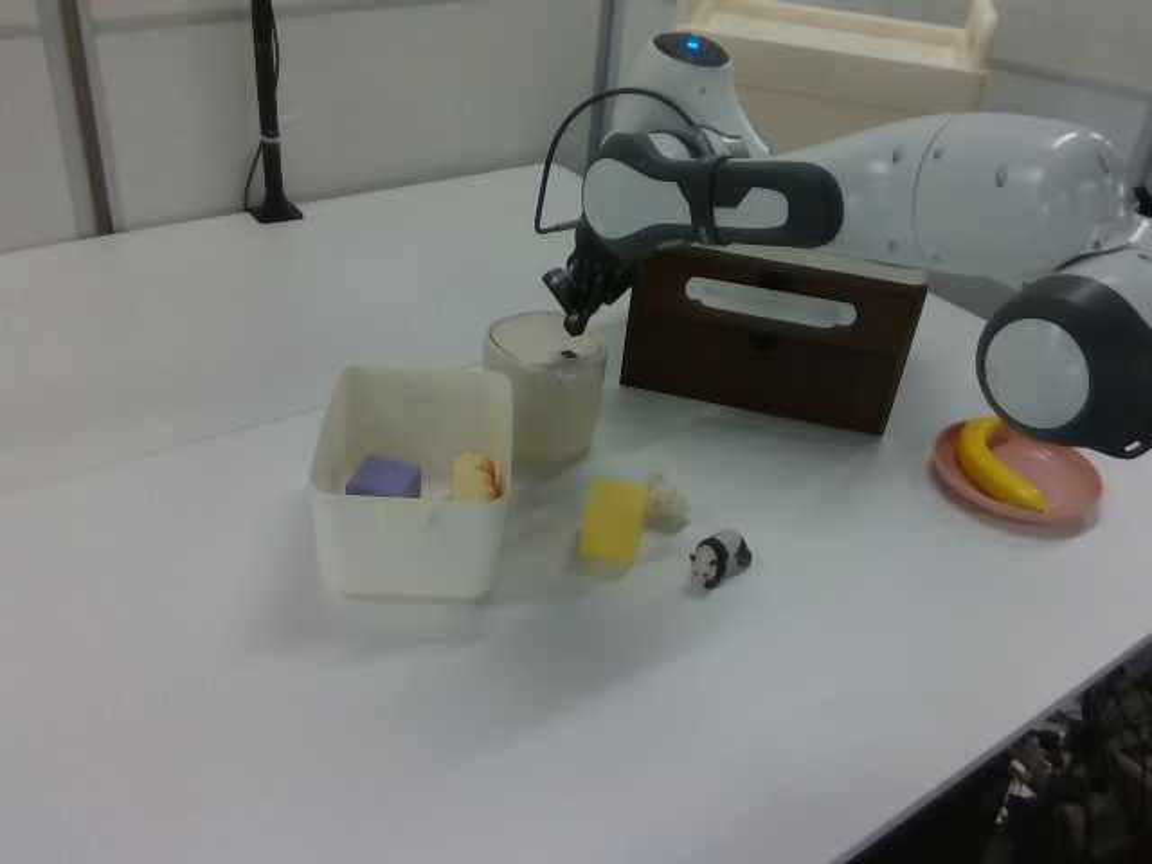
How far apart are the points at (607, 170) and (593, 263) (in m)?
0.229
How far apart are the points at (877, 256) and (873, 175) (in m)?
0.061
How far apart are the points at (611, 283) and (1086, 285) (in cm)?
58.4
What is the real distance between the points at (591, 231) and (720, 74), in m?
0.209
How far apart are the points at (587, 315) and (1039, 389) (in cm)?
62.2
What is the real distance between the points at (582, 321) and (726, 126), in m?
0.321
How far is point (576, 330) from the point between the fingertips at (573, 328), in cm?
1.4
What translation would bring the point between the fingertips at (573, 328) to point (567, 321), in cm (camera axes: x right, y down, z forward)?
-0.6, -0.6, -2.1
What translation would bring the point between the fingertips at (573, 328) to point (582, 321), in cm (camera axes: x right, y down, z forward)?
1.0, -0.6, -2.2
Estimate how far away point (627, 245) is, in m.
0.918
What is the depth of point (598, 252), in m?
1.094
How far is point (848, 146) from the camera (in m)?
0.779
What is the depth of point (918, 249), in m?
0.761
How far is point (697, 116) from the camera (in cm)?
95.2
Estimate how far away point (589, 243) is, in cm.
109.5
